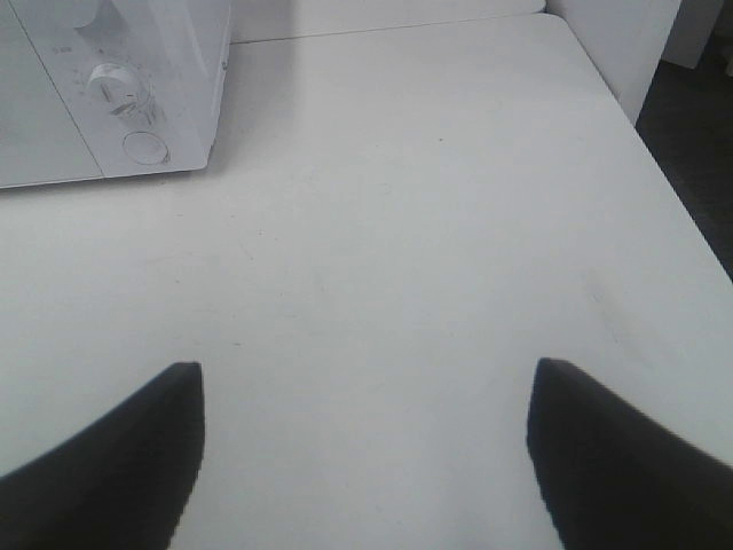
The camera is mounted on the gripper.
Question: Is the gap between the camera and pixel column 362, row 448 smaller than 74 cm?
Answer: Yes.

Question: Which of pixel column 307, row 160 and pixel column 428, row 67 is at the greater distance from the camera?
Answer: Pixel column 428, row 67.

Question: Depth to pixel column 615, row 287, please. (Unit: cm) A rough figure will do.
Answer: 43 cm.

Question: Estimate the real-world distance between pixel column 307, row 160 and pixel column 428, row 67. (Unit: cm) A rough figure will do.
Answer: 20 cm.

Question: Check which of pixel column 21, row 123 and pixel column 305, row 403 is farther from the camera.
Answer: Pixel column 21, row 123.

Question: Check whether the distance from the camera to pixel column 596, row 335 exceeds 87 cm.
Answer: No.

